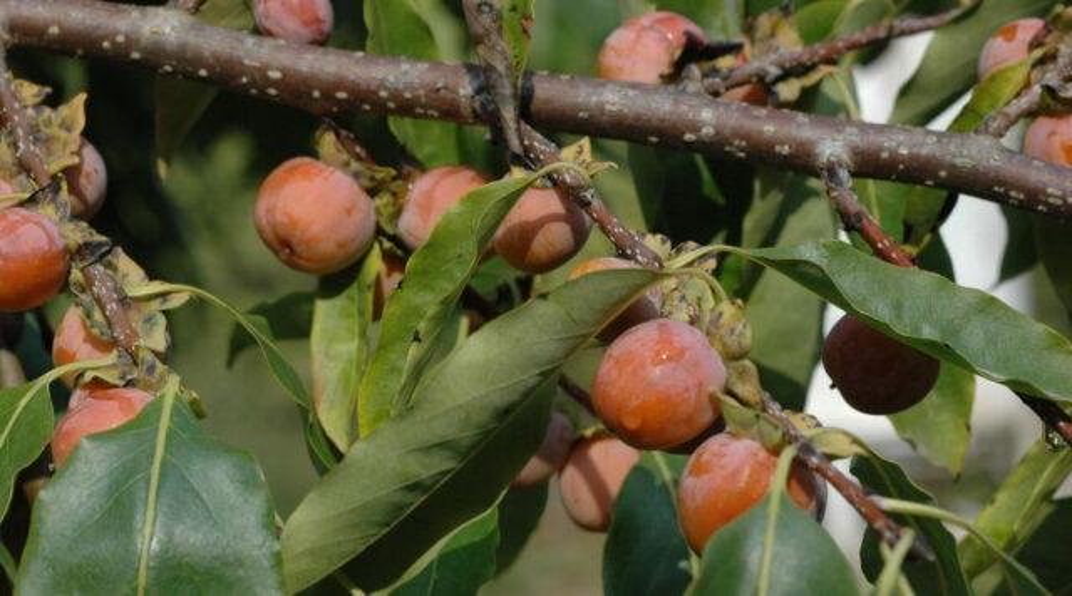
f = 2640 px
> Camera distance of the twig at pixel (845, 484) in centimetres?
61.9 cm
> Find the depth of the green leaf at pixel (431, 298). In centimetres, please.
67.2 cm
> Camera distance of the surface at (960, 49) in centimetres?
88.2 cm
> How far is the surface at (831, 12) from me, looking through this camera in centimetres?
88.9 cm
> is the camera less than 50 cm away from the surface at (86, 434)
nope
